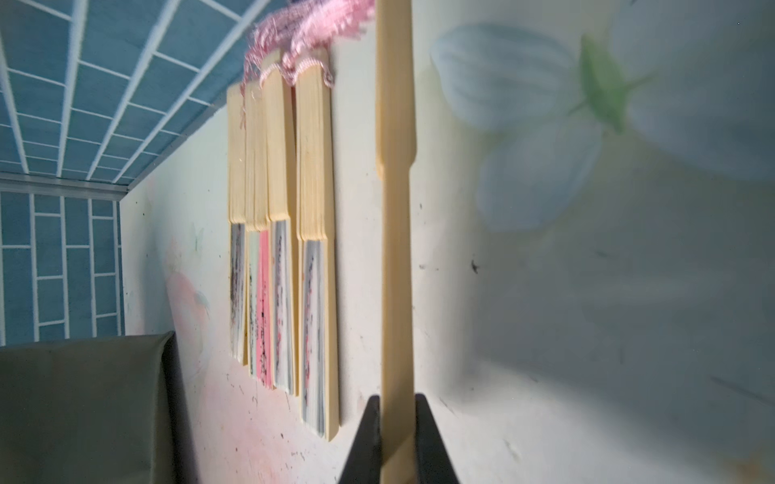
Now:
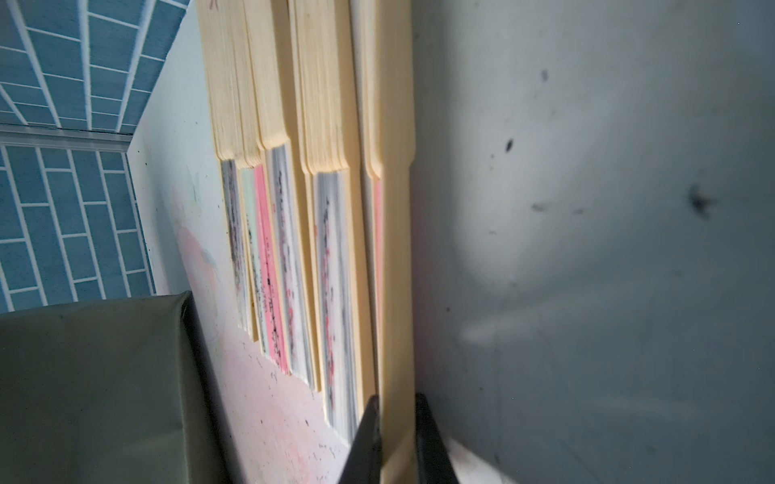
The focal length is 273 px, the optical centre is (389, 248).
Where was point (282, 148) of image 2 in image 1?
[284, 222]
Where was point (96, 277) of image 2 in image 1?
[63, 320]
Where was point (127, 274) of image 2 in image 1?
[97, 317]
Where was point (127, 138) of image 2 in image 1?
[122, 188]
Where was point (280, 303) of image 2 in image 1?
[270, 331]
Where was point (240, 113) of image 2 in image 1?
[254, 195]
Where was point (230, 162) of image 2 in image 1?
[239, 225]
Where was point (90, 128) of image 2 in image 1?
[88, 179]
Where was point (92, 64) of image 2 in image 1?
[115, 133]
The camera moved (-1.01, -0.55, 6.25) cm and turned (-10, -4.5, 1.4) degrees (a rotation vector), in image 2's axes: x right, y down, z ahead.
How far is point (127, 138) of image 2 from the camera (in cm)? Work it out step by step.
In image 1: (122, 188)
Lens distortion: small
With the camera's turn undone = (122, 188) rotated by (10, 4.5, -1.4) degrees = (147, 148)
Parallax in x = 147 - 127 = 20 px
Pixels from centre = 147 - 389 = -242 px
Depth = (focal length * move right - pixels from centre * move ahead) / parallax = (273 * (-1.01) - (-242) * 6.25) / 20 = (-275.73 - (-1512.5)) / 20 = 1236.77 / 20 = 61.8 cm
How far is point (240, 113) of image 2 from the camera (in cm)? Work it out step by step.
In image 1: (254, 195)
Lens distortion: small, but non-square pixels can throw off triangulation
Depth by eye: about 14.0 cm
